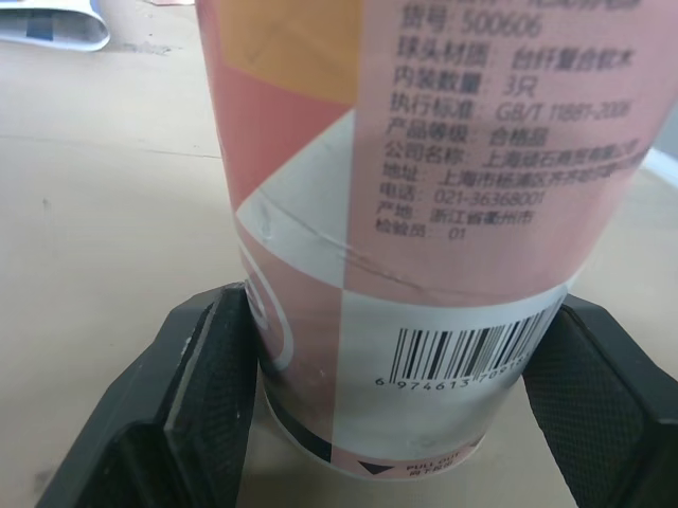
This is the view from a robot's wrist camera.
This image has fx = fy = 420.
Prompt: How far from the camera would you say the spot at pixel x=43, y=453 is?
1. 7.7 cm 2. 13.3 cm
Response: 1. 7.7 cm

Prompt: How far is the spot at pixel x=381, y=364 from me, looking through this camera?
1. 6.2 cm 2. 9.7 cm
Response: 1. 6.2 cm

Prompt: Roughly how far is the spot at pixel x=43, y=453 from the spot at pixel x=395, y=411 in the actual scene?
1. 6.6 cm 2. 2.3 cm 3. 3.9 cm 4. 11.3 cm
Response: 1. 6.6 cm

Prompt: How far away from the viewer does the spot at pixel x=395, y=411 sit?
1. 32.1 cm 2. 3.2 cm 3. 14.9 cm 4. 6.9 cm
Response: 4. 6.9 cm

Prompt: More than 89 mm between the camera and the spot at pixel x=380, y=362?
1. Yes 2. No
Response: 2. No

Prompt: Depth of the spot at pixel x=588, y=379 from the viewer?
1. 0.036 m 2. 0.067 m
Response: 2. 0.067 m

